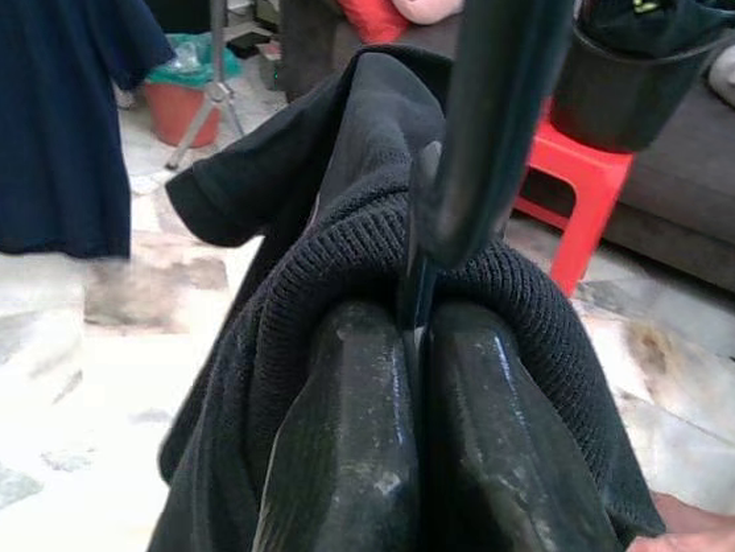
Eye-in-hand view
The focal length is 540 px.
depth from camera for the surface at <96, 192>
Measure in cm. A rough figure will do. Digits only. 105
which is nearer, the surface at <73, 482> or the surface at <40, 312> surface at <73, 482>
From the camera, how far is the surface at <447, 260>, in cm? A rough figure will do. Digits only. 6
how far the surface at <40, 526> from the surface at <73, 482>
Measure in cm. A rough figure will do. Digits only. 7
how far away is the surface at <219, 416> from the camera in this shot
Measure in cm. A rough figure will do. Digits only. 11
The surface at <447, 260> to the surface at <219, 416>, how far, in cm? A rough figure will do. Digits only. 6
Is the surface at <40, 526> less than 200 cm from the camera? yes
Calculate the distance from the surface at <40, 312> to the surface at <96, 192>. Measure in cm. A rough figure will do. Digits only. 27
